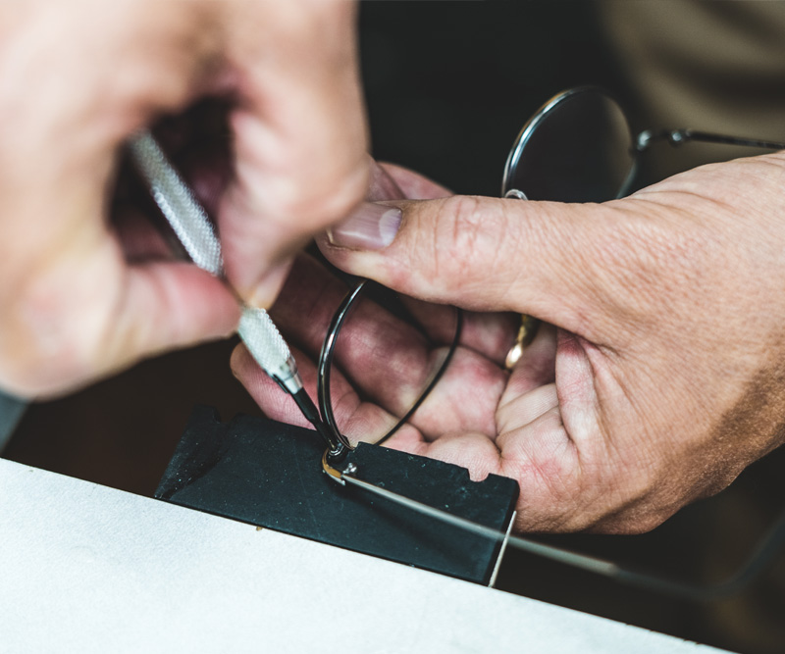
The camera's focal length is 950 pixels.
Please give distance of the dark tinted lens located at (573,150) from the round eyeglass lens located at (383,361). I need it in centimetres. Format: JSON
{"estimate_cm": 7.5}
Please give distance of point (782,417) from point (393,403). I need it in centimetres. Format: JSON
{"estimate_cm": 8.7}
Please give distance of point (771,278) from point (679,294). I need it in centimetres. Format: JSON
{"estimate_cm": 1.9}
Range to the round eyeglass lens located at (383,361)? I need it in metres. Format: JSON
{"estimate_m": 0.229}
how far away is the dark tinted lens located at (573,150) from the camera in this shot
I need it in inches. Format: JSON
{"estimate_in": 9.7}
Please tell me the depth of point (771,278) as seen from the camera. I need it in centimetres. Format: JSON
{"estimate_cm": 19.0}
